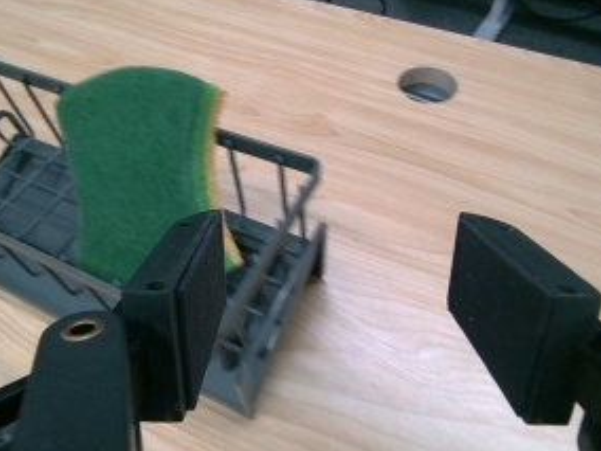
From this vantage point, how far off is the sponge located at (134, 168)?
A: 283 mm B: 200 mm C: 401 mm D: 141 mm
B
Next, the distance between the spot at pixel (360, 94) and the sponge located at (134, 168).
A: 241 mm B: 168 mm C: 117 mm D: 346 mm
A
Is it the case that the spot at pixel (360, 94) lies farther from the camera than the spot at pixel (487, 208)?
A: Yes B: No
A
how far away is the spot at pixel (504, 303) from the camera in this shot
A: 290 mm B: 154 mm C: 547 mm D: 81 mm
D
